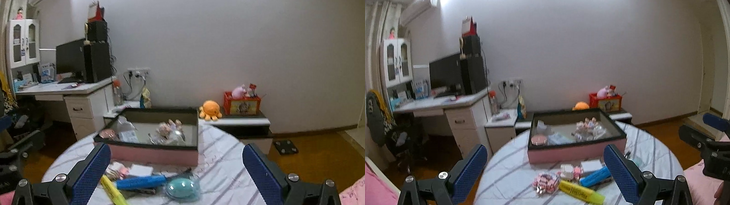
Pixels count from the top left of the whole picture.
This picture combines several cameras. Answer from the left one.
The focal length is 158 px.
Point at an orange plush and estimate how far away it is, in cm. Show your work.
Pixel: (211, 109)
Endpoints: (210, 100), (210, 120)
Span in the image = 120 - 100 = 20 px
Actual span: about 17.0 cm
Depth = focal length * actual span / span in the image = 158 * 17.0 / 20 = 134.3 cm
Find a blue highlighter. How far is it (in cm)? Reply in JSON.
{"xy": [140, 181], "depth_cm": 27.4}
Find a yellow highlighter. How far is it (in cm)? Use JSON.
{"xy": [115, 194], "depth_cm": 24.2}
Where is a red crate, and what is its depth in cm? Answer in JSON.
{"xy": [241, 102], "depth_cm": 128.8}
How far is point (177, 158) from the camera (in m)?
0.352
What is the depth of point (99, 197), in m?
0.249
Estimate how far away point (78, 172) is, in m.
0.066
